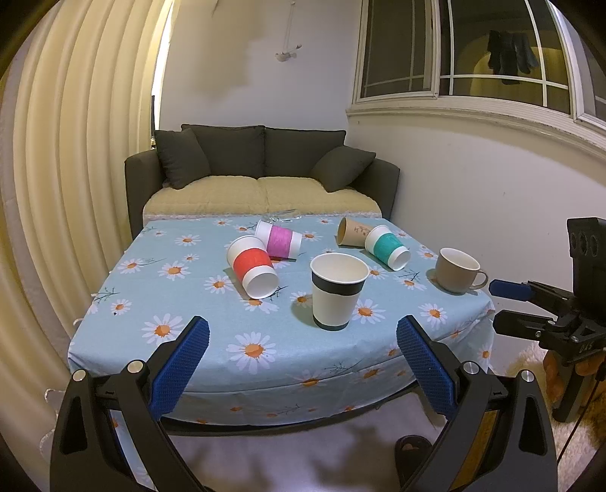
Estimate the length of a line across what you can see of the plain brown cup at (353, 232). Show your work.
Actual span ≈ 6.3 cm
Edges: (349, 246), (358, 221)
Span in the image = √((358 - 349)² + (246 - 221)²) = 27 px
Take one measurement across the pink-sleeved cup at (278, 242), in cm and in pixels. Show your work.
Actual span ≈ 9.2 cm
Edges: (254, 235), (299, 249)
Span in the image = √((299 - 254)² + (249 - 235)²) = 47 px
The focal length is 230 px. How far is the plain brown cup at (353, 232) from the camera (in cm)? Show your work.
Distance from the camera = focal length · actual span / span in the image = 230 · 6.3 / 27 = 53.7 cm
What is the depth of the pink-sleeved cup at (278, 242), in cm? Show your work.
Distance from the camera = focal length · actual span / span in the image = 230 · 9.2 / 47 = 45.0 cm
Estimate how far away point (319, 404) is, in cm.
34.4
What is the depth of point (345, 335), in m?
0.31
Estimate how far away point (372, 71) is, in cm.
114.8
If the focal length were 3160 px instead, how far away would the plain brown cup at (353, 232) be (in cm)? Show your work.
Distance from the camera = focal length · actual span / span in the image = 3160 · 6.3 / 27 = 737.3 cm
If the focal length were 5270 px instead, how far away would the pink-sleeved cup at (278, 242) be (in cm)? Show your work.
Distance from the camera = focal length · actual span / span in the image = 5270 · 9.2 / 47 = 1031.6 cm
